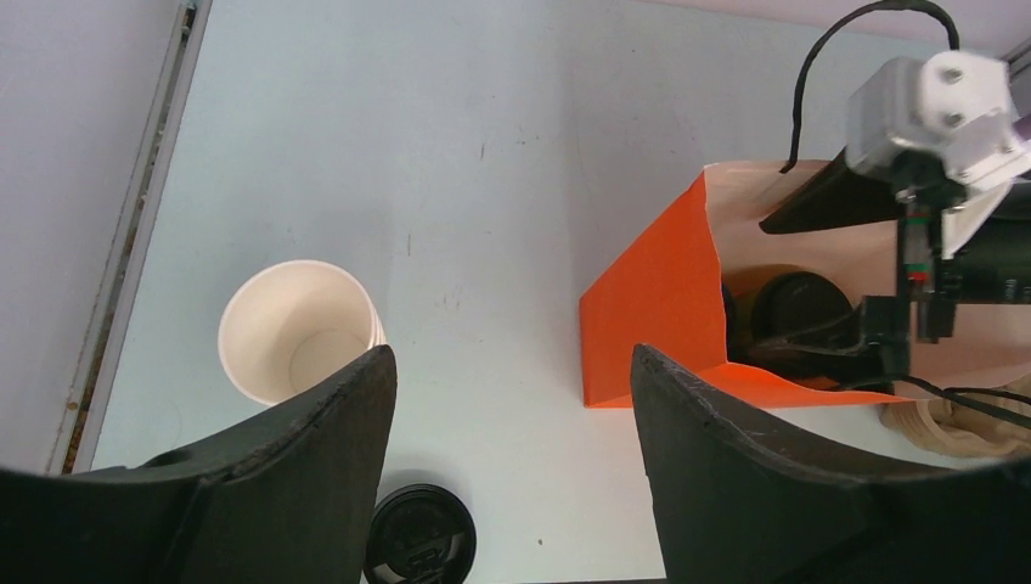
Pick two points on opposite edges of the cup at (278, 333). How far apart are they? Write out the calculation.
Physical size ≈ 8.8 cm
Edges: (222, 367), (360, 285)
Apparent size = √((360 - 222)² + (367 - 285)²) = 161 px
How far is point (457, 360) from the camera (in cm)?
50.4
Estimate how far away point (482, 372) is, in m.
0.504
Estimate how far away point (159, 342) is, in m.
0.466
